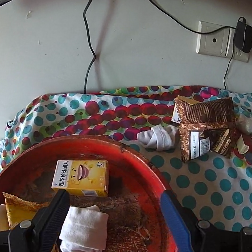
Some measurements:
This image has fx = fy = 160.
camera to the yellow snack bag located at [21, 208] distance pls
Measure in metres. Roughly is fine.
Estimated at 0.21 metres.
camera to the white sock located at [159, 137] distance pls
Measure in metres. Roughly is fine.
Estimated at 0.27 metres.
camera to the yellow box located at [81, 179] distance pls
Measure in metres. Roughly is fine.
Estimated at 0.24 metres.
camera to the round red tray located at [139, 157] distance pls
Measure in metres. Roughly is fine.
Estimated at 0.24 metres.
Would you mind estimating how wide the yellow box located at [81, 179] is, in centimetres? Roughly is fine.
6 centimetres or so.
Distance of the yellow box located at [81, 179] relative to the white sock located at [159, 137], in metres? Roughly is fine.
Approximately 0.14 metres.
